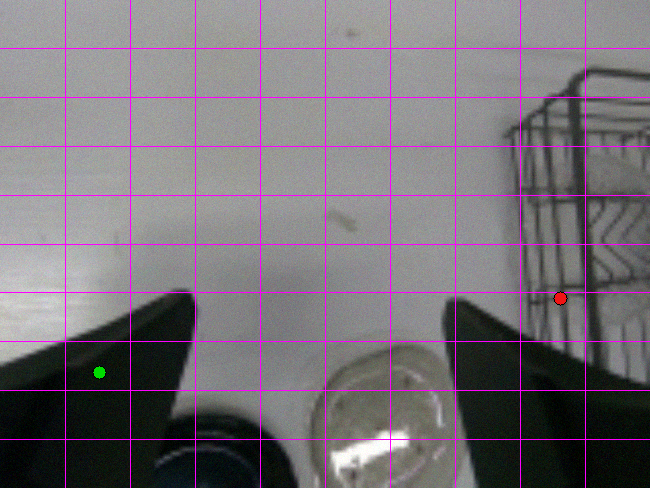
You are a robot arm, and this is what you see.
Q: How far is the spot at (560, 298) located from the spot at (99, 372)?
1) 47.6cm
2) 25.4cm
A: 1)
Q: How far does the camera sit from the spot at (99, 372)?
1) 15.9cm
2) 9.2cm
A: 2)
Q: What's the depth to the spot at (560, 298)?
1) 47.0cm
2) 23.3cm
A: 1)
